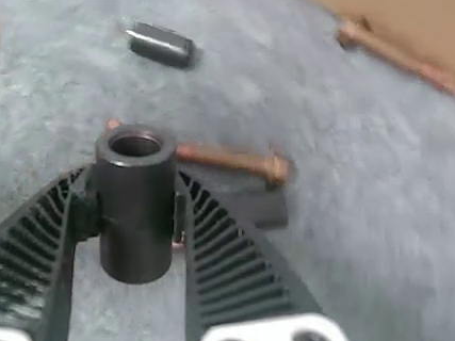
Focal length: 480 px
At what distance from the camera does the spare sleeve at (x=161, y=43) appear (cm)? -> It's roughly 26.8 cm from the lens.
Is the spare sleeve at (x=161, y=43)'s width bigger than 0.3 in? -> yes
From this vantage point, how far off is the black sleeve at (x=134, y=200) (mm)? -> Roughly 114 mm.
